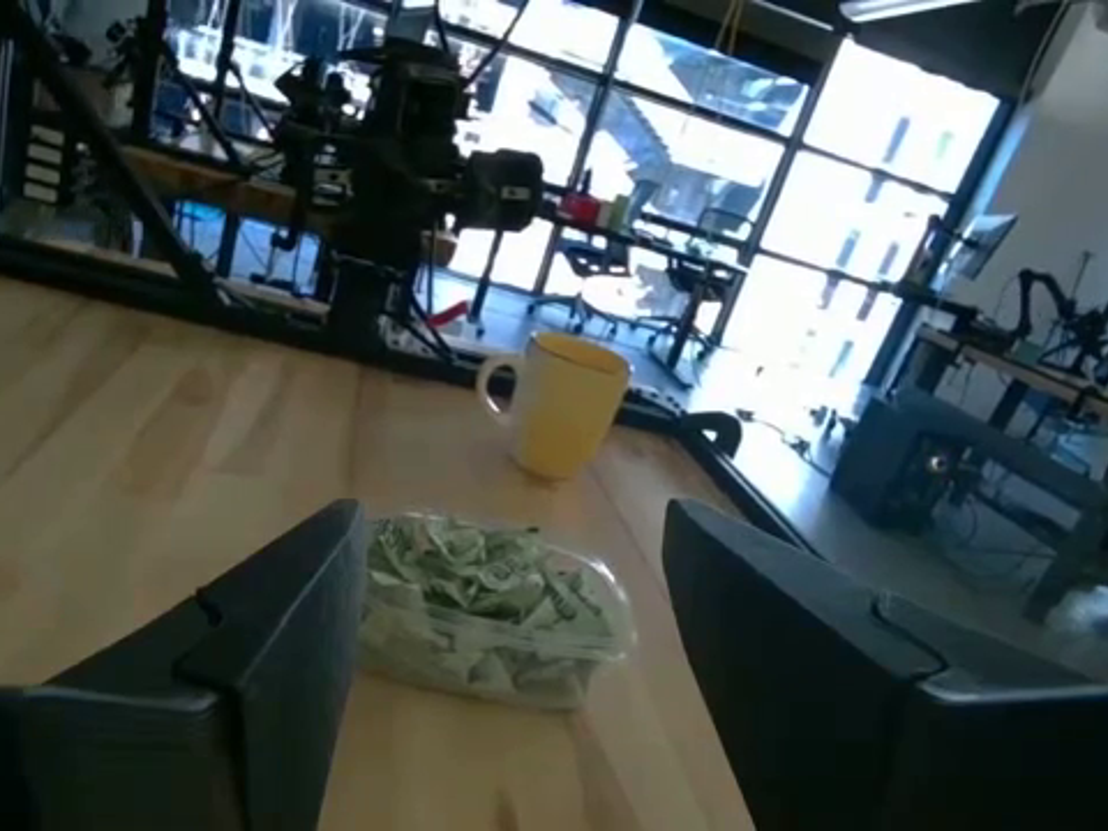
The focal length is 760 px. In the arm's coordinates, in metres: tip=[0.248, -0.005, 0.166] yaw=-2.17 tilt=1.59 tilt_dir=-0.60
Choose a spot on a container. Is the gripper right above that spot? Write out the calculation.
Container: at (462, 635)
Spot straight below the gripper: below the picture
Error right in the picture ≈ 0.027 m
Error up in the picture ≈ 0.182 m
Picture right, in the arm's axes = (cos(yaw), sin(yaw)) = (cos(-2.17), sin(-2.17)) = (-0.564, -0.826)
Picture up, in the arm's axes = (-sin(yaw), cos(yaw)) = (0.826, -0.564)
Move = error right × picture right + error up × picture up = 0.027 × (-0.564, -0.826) + 0.182 × (0.826, -0.564) = (0.135, -0.125) m
Target = tip + move = (0.248, -0.005) + (0.135, -0.125) = (0.383, -0.130) m
Distance to move = √(0.135² + (-0.125)²) = 0.184 m
Lined up (within 0.02 m)? 0.184 ≥ 0.02, so no
